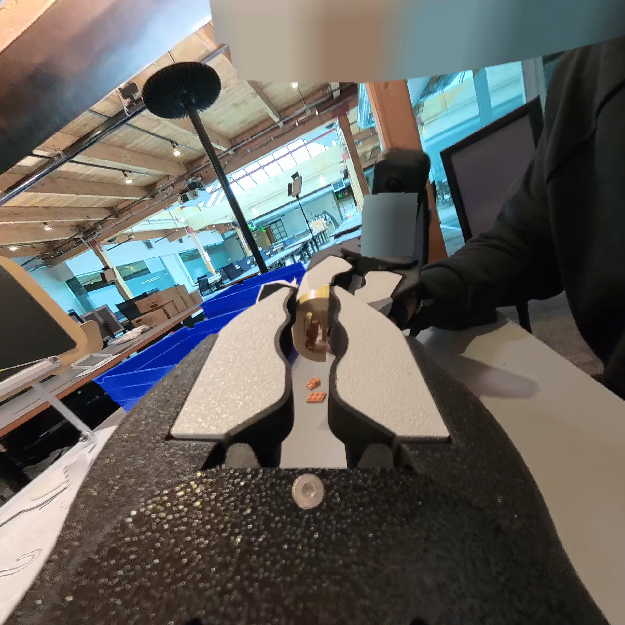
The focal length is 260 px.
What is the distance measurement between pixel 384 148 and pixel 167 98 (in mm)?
1182

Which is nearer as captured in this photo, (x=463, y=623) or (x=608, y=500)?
(x=463, y=623)

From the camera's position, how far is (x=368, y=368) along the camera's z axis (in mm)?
81

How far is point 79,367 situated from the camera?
159.7cm

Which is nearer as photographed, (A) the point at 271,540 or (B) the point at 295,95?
(A) the point at 271,540

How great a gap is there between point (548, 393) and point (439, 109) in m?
5.57

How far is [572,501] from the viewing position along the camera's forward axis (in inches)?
6.01

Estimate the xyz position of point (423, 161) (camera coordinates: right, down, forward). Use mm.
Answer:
(87, -118, 205)

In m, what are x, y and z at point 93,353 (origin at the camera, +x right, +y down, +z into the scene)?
(-1.458, 0.270, 1.749)

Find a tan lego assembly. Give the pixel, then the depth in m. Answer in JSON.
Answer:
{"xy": [309, 324], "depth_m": 0.138}

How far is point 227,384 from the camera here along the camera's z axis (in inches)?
2.94

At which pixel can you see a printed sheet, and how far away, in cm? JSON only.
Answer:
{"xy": [34, 507], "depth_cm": 34.4}

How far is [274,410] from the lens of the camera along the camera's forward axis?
0.224 ft

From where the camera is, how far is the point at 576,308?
29.2 centimetres

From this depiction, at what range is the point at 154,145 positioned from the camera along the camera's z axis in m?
4.75

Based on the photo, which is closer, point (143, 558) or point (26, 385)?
point (143, 558)

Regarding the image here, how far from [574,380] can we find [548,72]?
476.9cm

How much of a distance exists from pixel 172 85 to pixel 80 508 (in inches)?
70.07

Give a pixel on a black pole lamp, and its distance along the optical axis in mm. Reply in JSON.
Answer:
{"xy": [230, 189], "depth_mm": 1511}

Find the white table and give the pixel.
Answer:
[507,423]

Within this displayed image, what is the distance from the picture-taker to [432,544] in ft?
0.14
